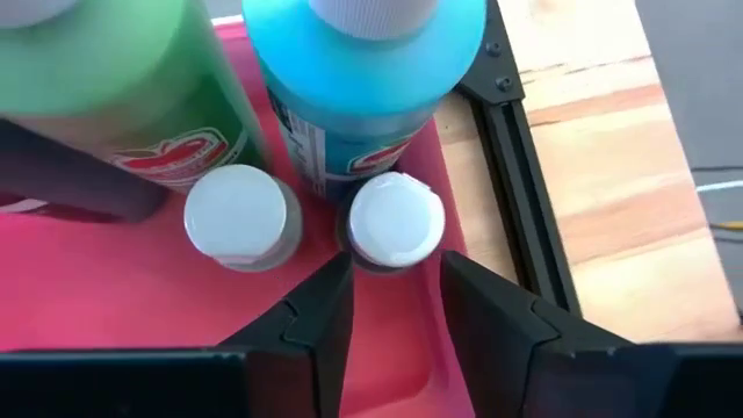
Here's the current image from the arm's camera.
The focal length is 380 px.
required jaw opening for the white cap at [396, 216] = 2.6 centimetres
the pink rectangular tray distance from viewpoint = 18.5 centimetres
